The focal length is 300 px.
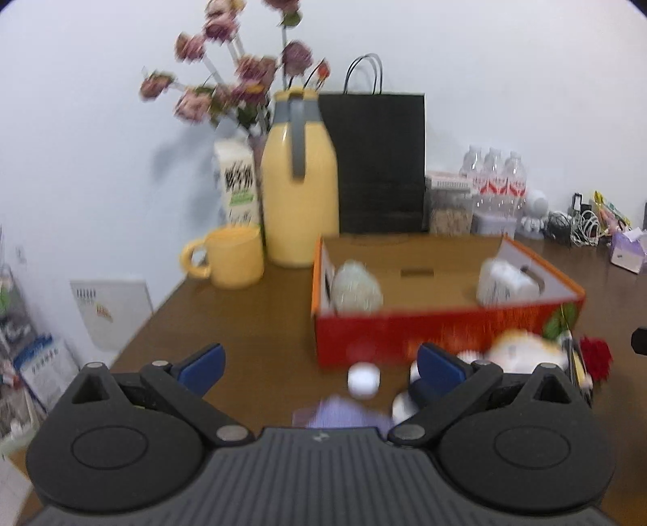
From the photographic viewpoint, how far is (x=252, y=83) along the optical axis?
1.504ft

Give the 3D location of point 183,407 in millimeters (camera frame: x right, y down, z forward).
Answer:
(-36, 36, 67)

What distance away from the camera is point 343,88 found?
631 mm

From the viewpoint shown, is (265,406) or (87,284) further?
(87,284)

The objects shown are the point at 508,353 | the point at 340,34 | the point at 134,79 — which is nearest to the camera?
the point at 508,353

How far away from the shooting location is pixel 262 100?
1.633 ft

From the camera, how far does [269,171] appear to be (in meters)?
0.487

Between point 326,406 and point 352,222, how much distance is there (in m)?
0.472

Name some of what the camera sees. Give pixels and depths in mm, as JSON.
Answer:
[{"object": "small white jar", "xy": [364, 380], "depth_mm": 265}, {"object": "yellow flask", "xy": [299, 194], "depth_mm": 487}, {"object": "purple pack", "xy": [344, 412], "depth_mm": 235}, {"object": "open red cardboard box", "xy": [404, 331], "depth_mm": 267}, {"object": "white container", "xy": [505, 281], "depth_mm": 332}]

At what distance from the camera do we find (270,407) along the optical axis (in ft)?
0.828

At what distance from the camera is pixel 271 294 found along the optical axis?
451 millimetres

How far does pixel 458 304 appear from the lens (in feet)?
1.319

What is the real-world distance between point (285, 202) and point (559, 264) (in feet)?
1.940

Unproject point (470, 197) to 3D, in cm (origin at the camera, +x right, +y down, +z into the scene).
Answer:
(32.6, -15.9, 58.7)

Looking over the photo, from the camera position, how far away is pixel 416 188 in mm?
608

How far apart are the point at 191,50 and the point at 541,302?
70.2 cm

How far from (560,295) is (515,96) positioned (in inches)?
24.22

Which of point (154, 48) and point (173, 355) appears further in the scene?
point (154, 48)
